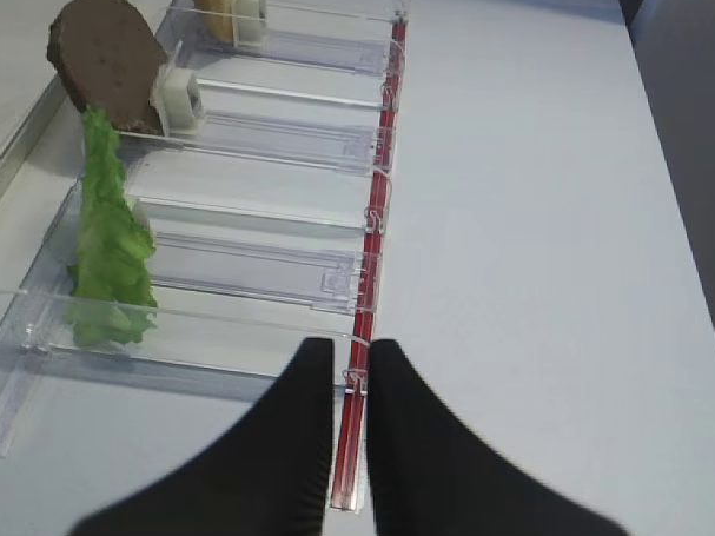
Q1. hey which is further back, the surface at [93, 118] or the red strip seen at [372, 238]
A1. red strip seen at [372, 238]

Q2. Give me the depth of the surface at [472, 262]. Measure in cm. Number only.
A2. 34.8

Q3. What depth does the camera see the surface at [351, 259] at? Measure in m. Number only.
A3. 0.343

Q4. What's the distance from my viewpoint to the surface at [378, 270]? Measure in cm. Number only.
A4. 34.0

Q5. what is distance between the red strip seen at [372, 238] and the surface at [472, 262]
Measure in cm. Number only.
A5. 6.2

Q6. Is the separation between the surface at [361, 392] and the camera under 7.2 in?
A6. no

